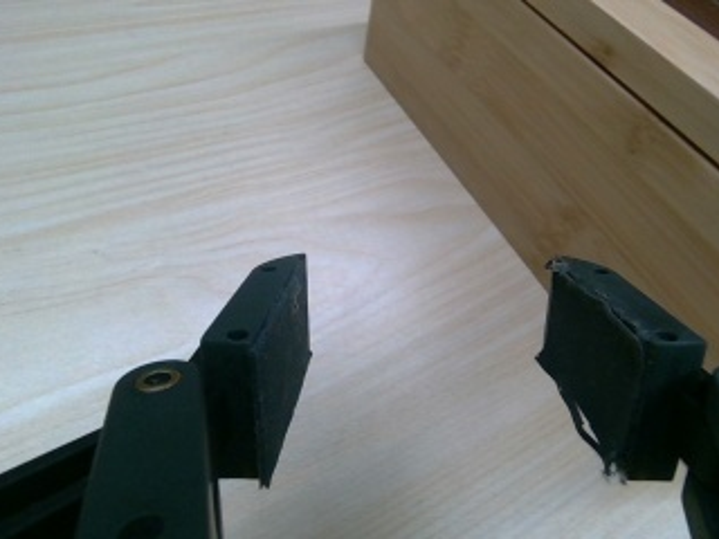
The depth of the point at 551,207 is 16.1 centimetres.
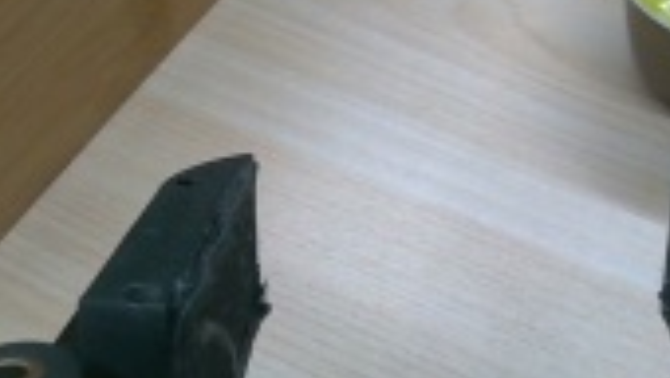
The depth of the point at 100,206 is 18.7 centimetres.
